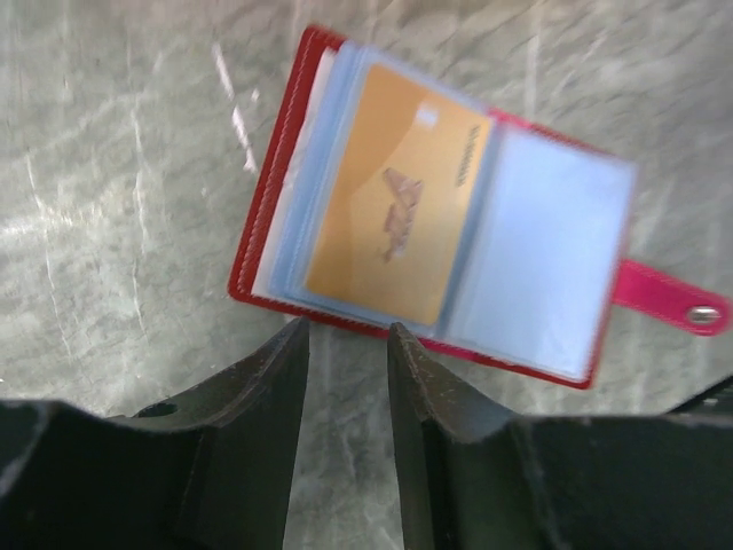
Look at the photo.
**Question:** Which has more distance from the camera: the surface at x=439, y=287 or the surface at x=617, y=300?
**Answer:** The surface at x=617, y=300.

**Question:** Estimate, in the real 3D scene, the distance from the surface at x=439, y=287 to the surface at x=154, y=233.
**Answer:** About 10.5 centimetres.

**Question:** What's the depth of the surface at x=630, y=86 in this frame?
**Answer:** About 21.6 centimetres.

